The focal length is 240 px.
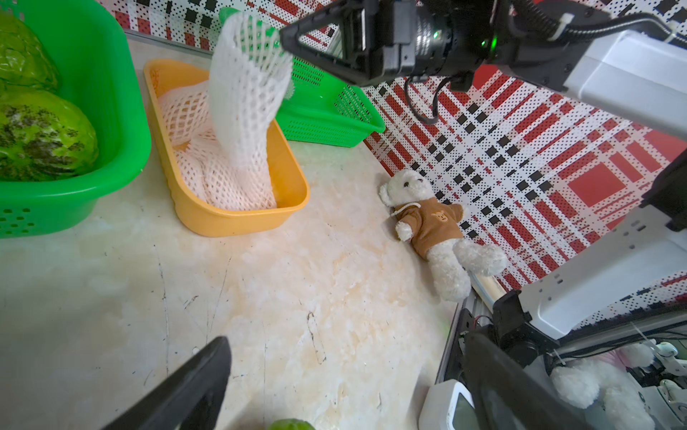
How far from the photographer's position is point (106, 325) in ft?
0.645

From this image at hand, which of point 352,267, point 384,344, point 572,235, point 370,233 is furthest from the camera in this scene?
point 572,235

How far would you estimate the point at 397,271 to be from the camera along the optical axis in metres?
0.480

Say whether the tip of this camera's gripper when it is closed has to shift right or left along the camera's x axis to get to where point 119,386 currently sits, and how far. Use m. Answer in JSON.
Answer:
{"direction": "left", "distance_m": 0.173}

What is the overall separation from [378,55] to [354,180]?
0.384 meters

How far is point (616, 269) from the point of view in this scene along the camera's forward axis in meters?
0.291

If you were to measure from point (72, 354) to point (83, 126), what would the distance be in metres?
0.173

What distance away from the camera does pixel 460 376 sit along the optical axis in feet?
1.324

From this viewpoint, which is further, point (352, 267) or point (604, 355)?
point (604, 355)

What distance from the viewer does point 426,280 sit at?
52.5 cm

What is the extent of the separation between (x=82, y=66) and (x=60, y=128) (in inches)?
4.84

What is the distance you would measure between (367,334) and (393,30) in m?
0.340

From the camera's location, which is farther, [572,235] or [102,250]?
[572,235]

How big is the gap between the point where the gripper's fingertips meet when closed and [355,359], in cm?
25.7

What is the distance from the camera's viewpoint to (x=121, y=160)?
0.597 feet

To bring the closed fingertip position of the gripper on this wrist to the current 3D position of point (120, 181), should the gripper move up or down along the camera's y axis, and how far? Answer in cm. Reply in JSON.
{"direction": "up", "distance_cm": 7.1}

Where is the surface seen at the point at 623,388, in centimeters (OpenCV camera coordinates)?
(66.0, 39.3, 57.4)

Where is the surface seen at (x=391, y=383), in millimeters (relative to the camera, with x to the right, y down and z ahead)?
(60, 217, 328)

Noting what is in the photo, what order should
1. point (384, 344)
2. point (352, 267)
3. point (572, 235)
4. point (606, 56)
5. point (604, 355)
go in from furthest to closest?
point (604, 355) → point (572, 235) → point (352, 267) → point (384, 344) → point (606, 56)

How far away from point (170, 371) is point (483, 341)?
0.246m

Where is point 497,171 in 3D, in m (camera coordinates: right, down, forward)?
(0.394, -0.101, 0.634)

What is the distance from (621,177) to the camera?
0.518m

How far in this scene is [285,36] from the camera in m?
0.202

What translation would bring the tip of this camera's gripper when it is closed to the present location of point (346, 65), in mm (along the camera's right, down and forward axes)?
(-1, -173, 120)

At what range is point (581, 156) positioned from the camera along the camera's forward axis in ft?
1.780

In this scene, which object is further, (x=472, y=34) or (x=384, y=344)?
(x=384, y=344)

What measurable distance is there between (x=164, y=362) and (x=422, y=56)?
337mm
